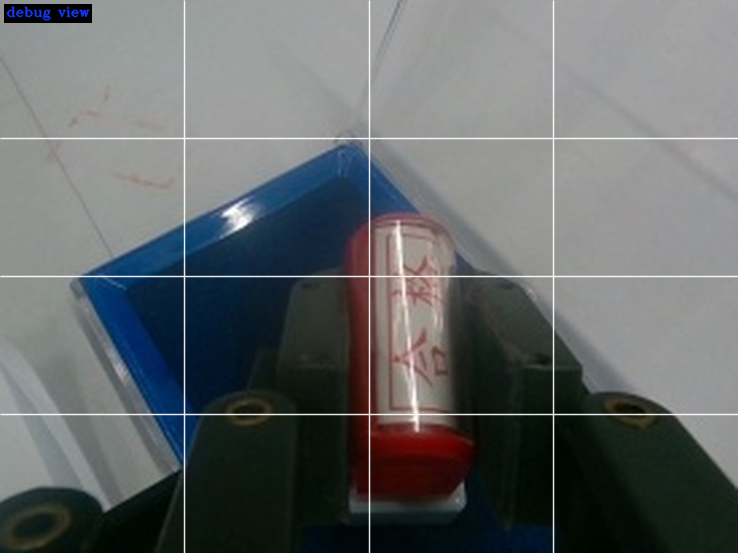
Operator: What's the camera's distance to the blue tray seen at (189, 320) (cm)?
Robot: I'd say 13.7 cm.
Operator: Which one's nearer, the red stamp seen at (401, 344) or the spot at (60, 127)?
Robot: Closer: the red stamp seen at (401, 344)
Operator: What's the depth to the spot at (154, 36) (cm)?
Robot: That's 21.6 cm.
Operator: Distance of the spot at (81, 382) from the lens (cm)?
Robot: It's 14.4 cm away.
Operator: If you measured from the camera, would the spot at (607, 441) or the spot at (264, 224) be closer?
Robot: The spot at (607, 441) is closer.
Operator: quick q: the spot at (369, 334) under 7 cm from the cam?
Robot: Nope
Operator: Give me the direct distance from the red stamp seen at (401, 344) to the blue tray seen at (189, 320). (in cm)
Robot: 6.8 cm or so.
